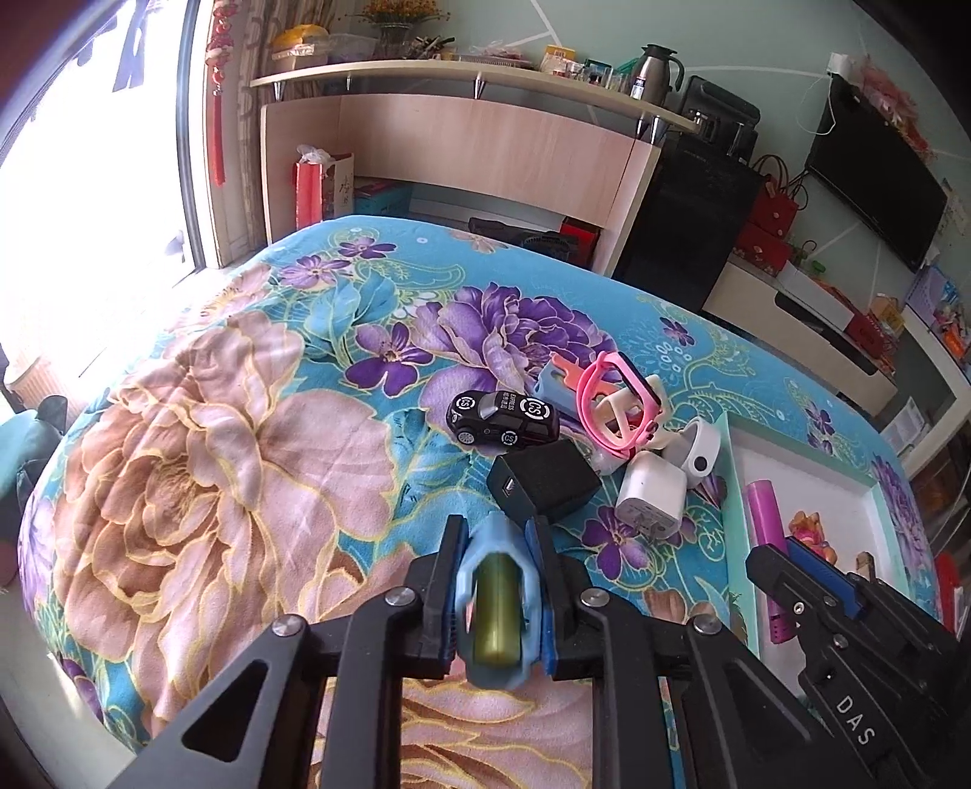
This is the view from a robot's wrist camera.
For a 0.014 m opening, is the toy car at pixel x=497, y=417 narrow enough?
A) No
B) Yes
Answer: A
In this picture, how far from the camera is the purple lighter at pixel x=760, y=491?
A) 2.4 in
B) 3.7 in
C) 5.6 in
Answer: C
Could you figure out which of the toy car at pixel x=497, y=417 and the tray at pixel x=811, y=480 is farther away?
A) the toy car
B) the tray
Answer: B
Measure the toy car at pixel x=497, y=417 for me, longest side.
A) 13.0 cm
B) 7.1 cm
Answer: B
